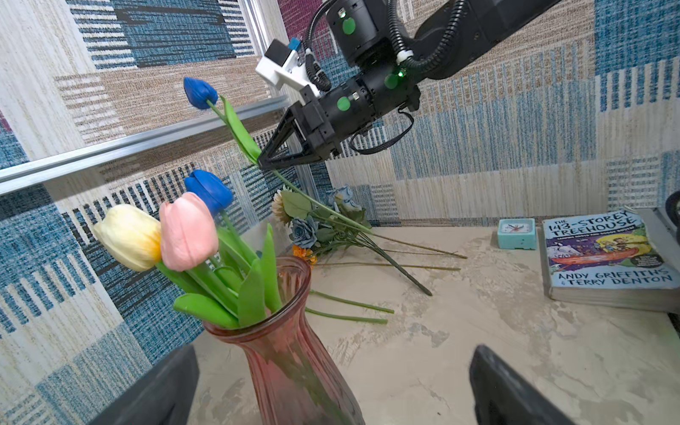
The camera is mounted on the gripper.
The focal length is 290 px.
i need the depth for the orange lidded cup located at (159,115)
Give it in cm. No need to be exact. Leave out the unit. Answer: not in the image
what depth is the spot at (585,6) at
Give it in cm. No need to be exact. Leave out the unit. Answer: 47
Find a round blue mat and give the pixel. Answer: no round blue mat visible
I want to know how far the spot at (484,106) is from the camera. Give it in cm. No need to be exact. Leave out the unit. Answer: 60
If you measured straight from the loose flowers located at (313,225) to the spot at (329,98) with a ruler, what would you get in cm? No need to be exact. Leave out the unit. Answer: 39
